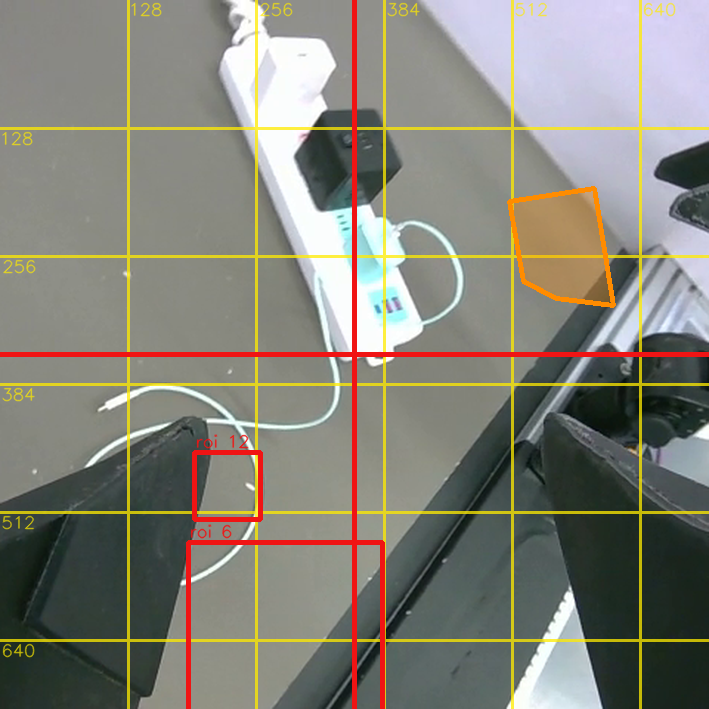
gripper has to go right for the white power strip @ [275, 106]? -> No
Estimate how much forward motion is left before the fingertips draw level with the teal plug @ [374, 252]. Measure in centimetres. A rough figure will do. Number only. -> 29
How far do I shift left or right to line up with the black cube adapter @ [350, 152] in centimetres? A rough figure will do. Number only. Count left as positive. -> +2
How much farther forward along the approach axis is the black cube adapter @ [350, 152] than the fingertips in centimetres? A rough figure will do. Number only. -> 34
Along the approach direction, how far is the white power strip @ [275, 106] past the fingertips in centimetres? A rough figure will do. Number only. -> 41
